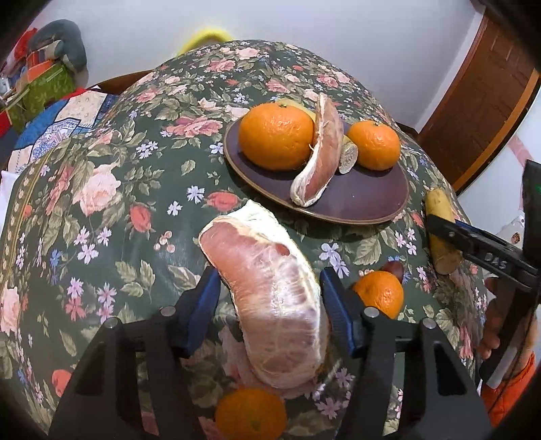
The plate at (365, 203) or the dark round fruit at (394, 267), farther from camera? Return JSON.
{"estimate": "plate"}
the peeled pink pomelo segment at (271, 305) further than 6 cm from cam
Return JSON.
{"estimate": true}
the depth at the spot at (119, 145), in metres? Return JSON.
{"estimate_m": 0.148}
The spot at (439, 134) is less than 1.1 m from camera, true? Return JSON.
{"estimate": false}
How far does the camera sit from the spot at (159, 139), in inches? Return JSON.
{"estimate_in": 6.8}
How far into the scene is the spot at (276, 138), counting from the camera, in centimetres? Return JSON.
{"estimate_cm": 14.5}
